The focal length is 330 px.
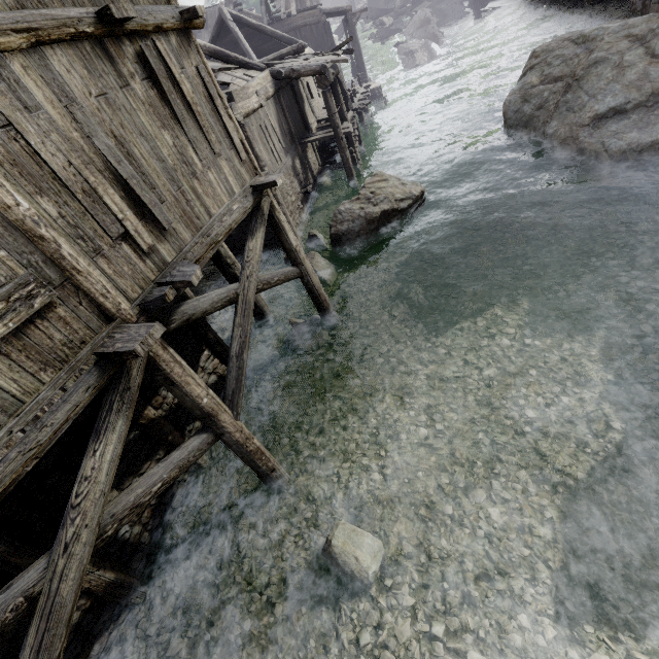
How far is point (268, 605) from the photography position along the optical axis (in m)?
5.48

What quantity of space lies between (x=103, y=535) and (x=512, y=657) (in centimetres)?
535

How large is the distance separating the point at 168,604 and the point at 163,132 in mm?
7916

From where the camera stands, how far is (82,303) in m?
3.71

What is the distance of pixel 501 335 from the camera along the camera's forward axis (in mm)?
7988

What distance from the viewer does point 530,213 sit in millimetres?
10797

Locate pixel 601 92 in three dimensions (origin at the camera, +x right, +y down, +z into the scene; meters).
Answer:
(9.15, -7.97, 11.07)

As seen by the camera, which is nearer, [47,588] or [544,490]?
[47,588]

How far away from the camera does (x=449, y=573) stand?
512 cm

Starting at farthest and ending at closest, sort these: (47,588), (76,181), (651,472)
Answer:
(651,472) → (76,181) → (47,588)

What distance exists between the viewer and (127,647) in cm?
558

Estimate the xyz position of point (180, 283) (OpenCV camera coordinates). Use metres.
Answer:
(-1.98, -0.61, 4.39)

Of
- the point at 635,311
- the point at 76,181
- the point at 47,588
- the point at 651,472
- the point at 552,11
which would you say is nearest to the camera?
the point at 47,588

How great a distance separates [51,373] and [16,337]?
463 millimetres

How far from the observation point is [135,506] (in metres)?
4.09

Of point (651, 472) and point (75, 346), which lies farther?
point (651, 472)

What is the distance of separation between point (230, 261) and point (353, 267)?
179 inches

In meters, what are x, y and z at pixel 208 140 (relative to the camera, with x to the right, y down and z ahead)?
(-2.13, -3.33, 5.81)

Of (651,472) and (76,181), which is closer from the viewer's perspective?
(76,181)

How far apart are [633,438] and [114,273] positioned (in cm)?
836

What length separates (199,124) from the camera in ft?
18.5

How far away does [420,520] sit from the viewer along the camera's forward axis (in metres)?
5.74

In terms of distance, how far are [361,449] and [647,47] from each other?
15057mm
